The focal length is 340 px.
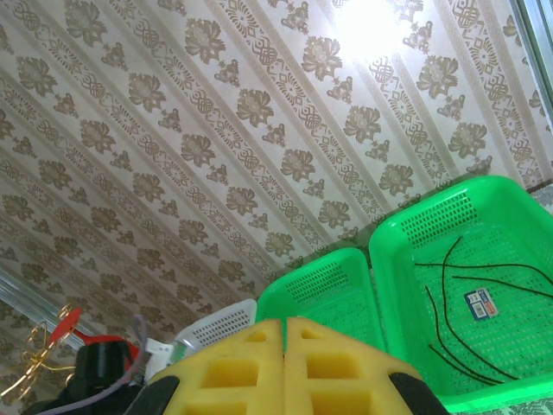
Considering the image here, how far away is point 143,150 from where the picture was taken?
2.143 feet

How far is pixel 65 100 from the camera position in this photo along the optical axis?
610mm

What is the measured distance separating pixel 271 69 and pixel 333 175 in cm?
22.8

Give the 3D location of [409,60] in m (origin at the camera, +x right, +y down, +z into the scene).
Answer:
(0.212, -0.238, 0.544)

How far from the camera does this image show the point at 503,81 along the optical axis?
0.552 m

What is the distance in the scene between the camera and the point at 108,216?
739mm

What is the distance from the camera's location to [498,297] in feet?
1.708

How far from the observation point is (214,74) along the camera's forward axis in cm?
57.4

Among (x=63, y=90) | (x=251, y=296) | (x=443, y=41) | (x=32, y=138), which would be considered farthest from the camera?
(x=251, y=296)

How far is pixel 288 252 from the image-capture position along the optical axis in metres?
0.761

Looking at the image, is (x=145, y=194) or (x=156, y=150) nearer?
(x=156, y=150)

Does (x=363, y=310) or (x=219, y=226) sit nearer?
(x=363, y=310)

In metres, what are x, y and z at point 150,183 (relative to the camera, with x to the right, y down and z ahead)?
(-0.263, -0.048, 0.690)

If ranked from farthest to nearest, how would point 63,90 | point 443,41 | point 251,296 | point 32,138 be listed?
point 251,296, point 32,138, point 63,90, point 443,41

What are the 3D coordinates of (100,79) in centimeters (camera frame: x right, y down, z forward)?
(-31.3, -22.4, 58.7)

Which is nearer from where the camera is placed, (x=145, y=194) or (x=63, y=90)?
(x=63, y=90)

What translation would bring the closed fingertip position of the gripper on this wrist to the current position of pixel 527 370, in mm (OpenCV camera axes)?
(320, 175, 337)

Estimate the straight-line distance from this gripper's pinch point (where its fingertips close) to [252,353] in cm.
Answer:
2.3

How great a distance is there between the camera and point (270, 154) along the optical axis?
64.3 cm

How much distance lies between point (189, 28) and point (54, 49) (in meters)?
0.240

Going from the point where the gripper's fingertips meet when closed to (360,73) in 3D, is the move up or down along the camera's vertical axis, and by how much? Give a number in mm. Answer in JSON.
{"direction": "up", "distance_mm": 258}

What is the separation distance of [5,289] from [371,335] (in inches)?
34.41

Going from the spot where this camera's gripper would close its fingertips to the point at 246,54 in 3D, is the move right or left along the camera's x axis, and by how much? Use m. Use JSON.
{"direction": "left", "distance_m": 0.054}

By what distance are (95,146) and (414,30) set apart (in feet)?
1.987

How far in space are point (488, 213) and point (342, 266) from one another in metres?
0.291

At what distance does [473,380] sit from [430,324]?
10.7cm

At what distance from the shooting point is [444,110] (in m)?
0.582
